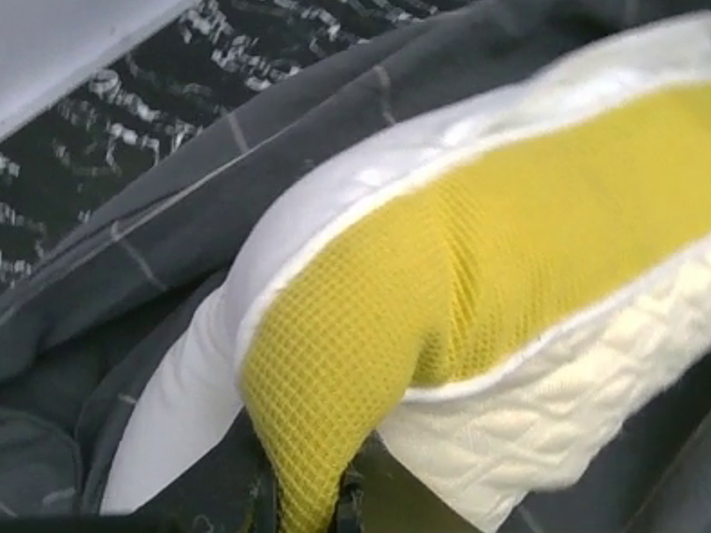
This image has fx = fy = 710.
Which of the spot at pixel x=460, y=378 and the spot at pixel x=310, y=385 is at the greater distance from the camera?
the spot at pixel x=460, y=378

Which is the far one, the spot at pixel x=402, y=326 or the spot at pixel x=574, y=275?
the spot at pixel x=574, y=275

The spot at pixel x=274, y=439 further away than the spot at pixel x=500, y=432? True or false?
false

Work out how far the spot at pixel x=308, y=369 is from the camera's viewpoint. [mm]
102 mm

Compute the norm of the vector from the spot at pixel x=308, y=369 to the spot at pixel x=310, y=385. [mm]
3 mm

